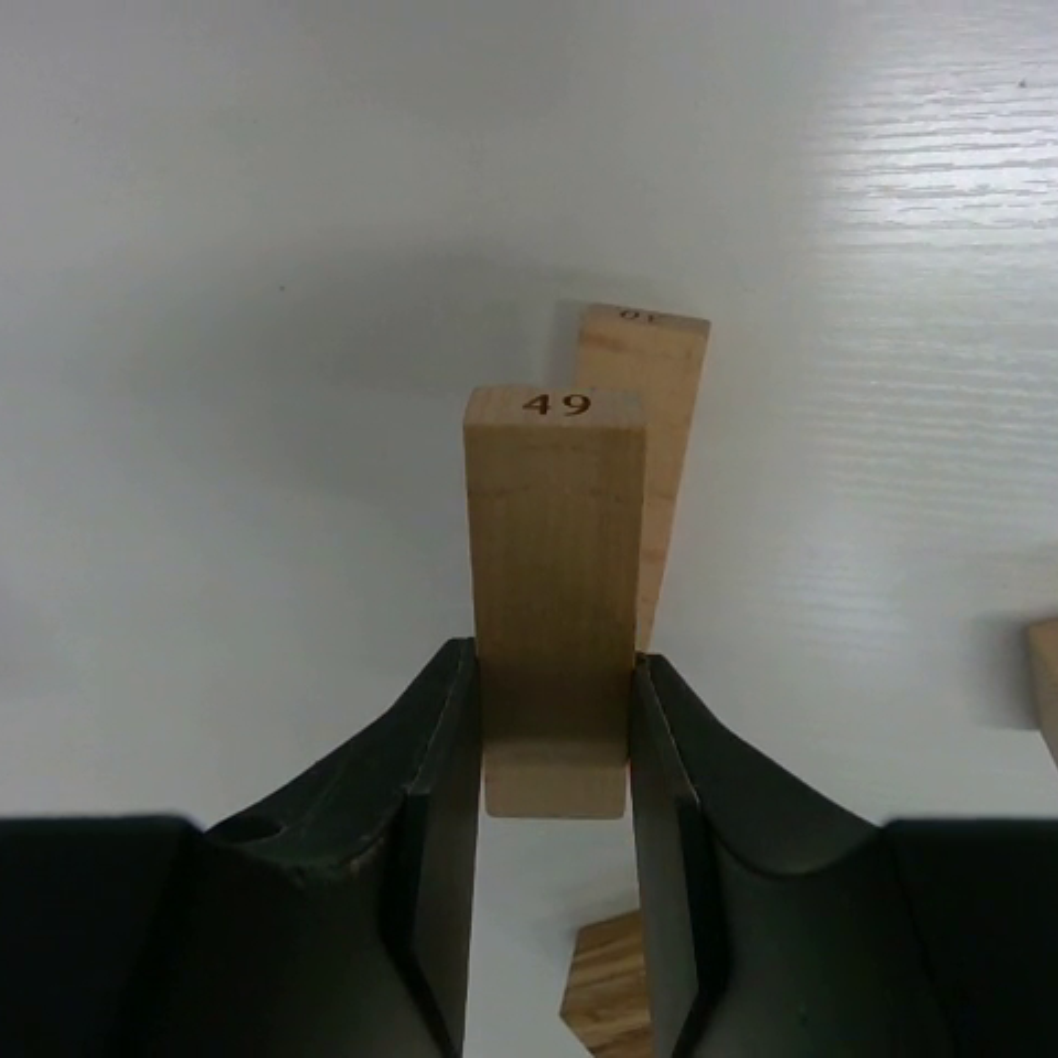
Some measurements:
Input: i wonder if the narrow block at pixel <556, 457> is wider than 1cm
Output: Yes.
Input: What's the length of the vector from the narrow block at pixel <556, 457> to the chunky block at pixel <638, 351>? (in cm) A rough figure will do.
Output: 6cm.
